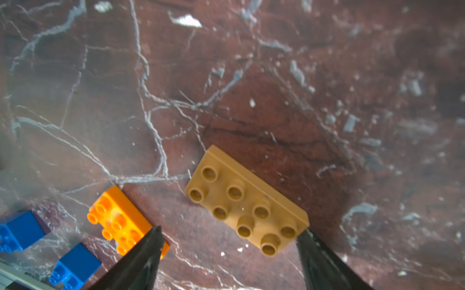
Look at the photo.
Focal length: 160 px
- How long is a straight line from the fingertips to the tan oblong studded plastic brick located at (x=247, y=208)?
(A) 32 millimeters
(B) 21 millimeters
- (B) 21 millimeters
